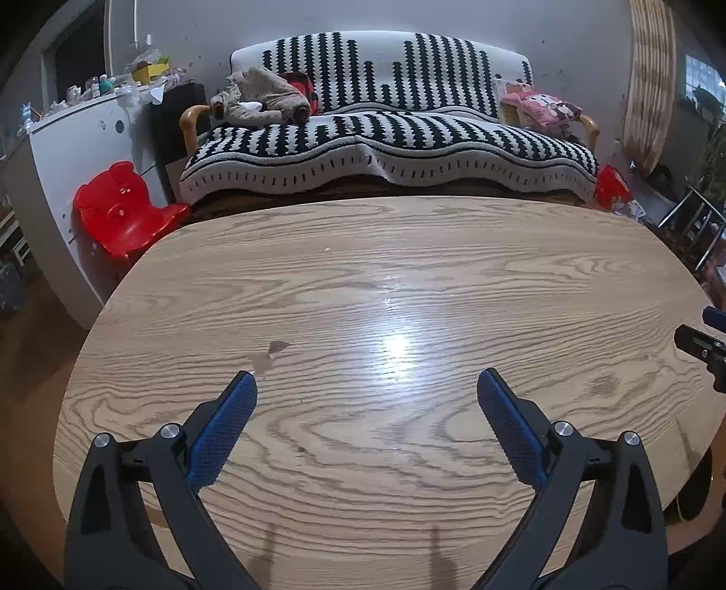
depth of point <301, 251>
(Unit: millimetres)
Roughly 342 millimetres from the viewpoint.
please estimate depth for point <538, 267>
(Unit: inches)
12.3 inches or so.
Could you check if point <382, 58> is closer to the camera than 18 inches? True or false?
false
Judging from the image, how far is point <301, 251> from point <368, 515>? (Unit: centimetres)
It comes to 29.4 centimetres.
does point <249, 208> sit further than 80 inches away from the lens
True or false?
false
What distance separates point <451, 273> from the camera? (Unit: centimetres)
Estimated at 30.6 centimetres.
